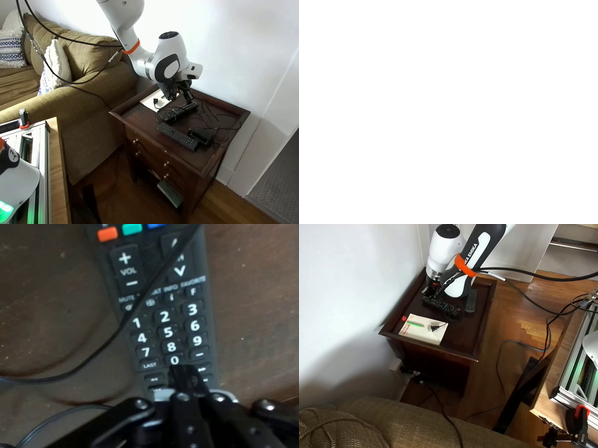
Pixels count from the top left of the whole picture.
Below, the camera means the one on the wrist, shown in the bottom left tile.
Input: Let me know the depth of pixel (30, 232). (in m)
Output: Around 0.148 m.
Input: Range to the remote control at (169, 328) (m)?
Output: Around 0.160 m.
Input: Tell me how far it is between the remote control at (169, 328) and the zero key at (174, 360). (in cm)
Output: Around 2.3 cm.
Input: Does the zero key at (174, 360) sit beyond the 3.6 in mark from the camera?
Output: Yes.
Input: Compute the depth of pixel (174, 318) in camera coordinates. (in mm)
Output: Around 158 mm.
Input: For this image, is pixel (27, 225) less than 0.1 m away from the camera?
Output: No.
